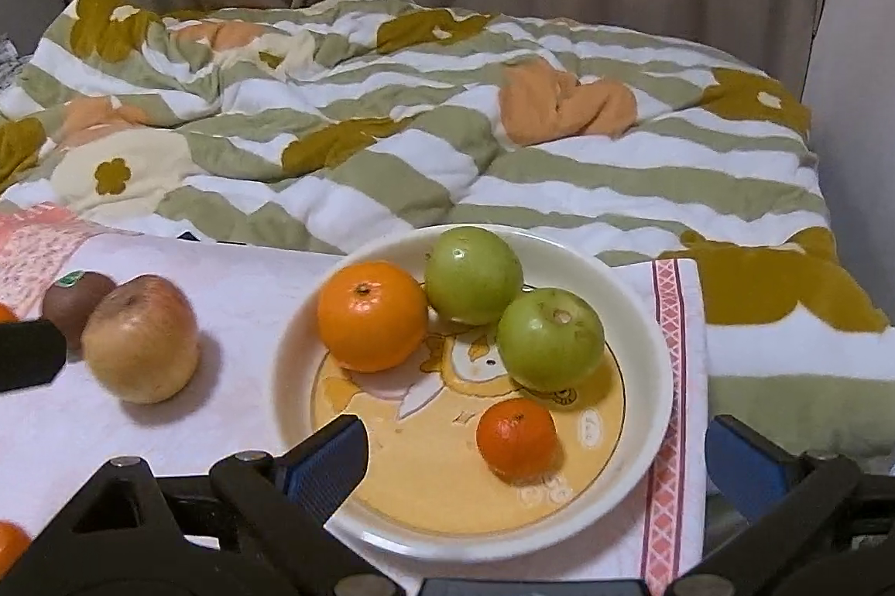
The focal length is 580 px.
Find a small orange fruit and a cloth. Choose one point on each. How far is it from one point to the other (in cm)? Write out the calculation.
Small orange fruit: pixel (371, 307), depth ≈ 27.6 cm
Cloth: pixel (83, 429), depth ≈ 26.0 cm
Gap in the image plane ≈ 20.4 cm
Depth gap = 27.6 - 26.0 = 1.6 cm
Distance = sqrt(gap in the image plane^2 + depth gap^2) = sqrt(20.4^2 + 1.6^2) = 20.5 cm
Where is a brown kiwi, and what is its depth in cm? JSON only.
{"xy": [70, 300], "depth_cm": 28.5}
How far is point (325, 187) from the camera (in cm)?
65.1
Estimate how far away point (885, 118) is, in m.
0.81
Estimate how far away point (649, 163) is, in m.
0.79
